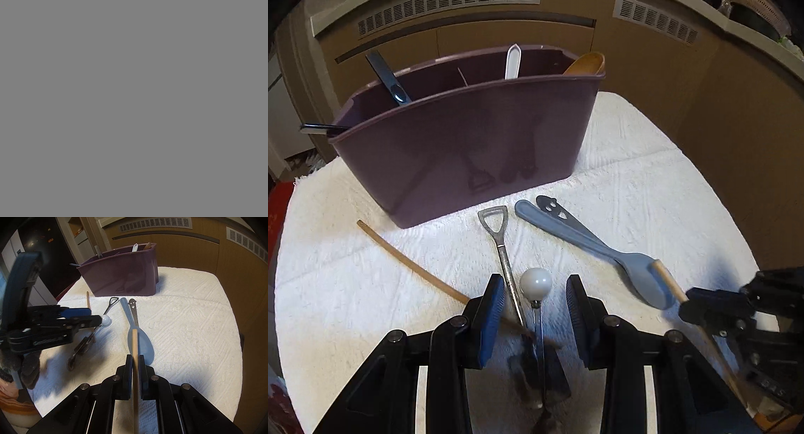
Q: How much further away from here is the spot at pixel column 588, row 276 than the spot at pixel column 552, row 373?
(A) 1.0 cm
(B) 2.1 cm
(C) 4.1 cm
(D) 0.5 cm
A: C
Q: Which sits closer to the camera, the spot at pixel column 389, row 348 or the ball-topped spoon located at column 536, row 284, in this frame?
(A) the ball-topped spoon located at column 536, row 284
(B) the spot at pixel column 389, row 348
A: B
Q: I need to know which is nearer the camera, the spot at pixel column 545, row 224 or the spot at pixel column 456, row 99.
(A) the spot at pixel column 456, row 99
(B) the spot at pixel column 545, row 224
A: A
Q: depth check: the spot at pixel column 408, row 228 vs the spot at pixel column 566, row 400, which is farther
(A) the spot at pixel column 566, row 400
(B) the spot at pixel column 408, row 228
A: B
